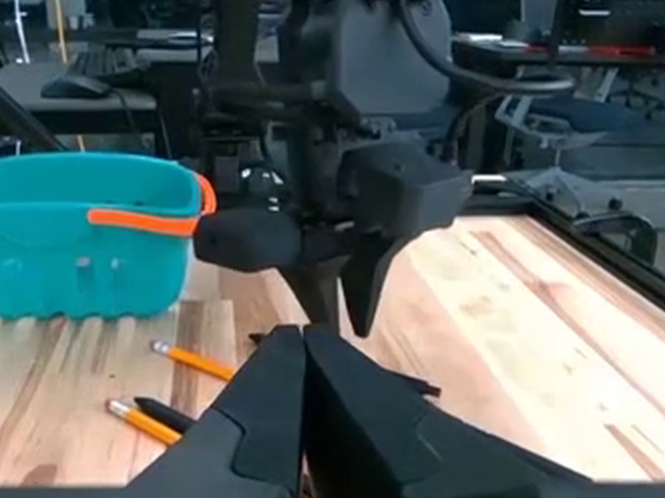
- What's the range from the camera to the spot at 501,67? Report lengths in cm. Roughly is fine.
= 247
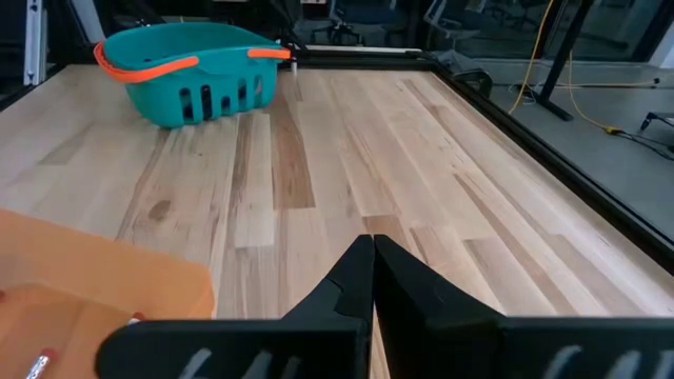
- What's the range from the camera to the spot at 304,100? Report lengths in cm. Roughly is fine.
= 58
